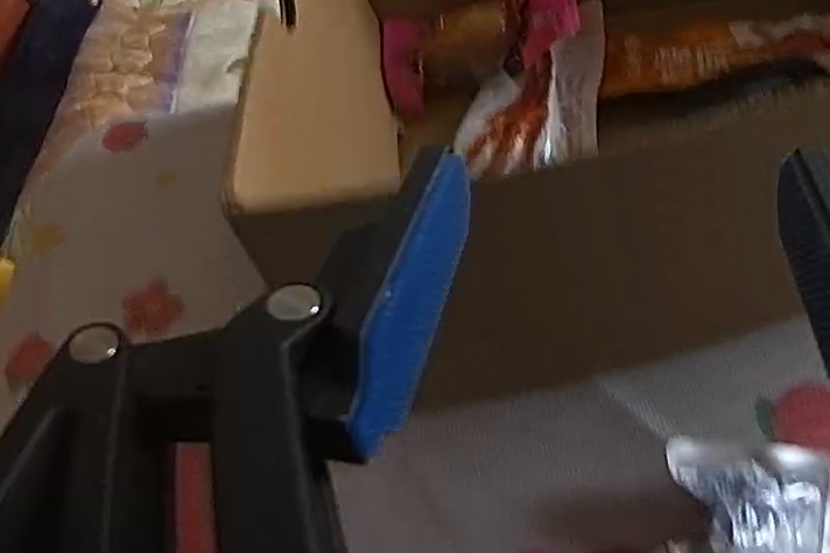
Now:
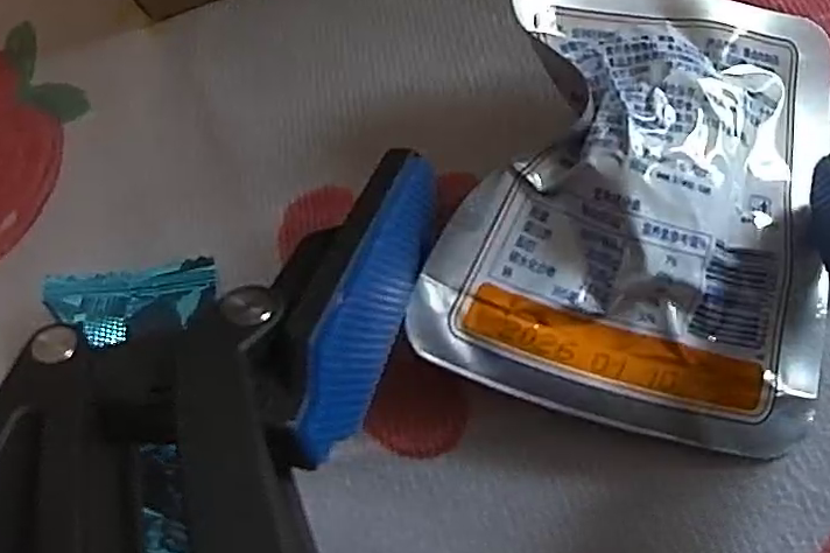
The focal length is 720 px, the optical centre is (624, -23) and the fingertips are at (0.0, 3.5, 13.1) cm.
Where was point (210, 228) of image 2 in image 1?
out of view
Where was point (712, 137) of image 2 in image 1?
[778, 532]
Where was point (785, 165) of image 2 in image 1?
[815, 543]
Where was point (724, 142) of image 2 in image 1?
[784, 534]
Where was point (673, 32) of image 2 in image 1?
[755, 468]
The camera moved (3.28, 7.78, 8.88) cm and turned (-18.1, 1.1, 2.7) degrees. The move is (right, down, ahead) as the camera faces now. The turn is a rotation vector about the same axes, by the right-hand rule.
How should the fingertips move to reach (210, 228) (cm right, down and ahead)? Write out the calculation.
Same point in image 1: out of view, so can't triangulate
Depth by eye ≈ 12.2 cm
Right of the camera ≈ -8.4 cm
Down from the camera ≈ 5.1 cm
From the fingertips = (right, down, depth) − fingertips = (-8.4, 5.1, 12.2) − (0.0, 3.5, 13.1) = (-8.4, 1.6, -0.9) cm
Would the fingertips close on that exact spot? no
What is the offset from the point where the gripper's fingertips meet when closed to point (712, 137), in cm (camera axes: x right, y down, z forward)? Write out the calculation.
Same point in image 1: (778, 532)
Lens distortion: too large to triangulate
Depth by eye ≈ 11.9 cm
Right of the camera = (x − centre x) × depth / focal length = (712 − 624) × 11.9 / 720 = 1.5 cm
Down from the camera = (y − centre y) × depth / focal length = (137 − (-23)) × 11.9 / 720 = 2.6 cm
From the fingertips = (right, down, depth) − fingertips = (1.5, 2.6, 11.9) − (0.0, 3.5, 13.1) = (1.5, -0.9, -1.2) cm
Would the fingertips close on that exact spot? maybe
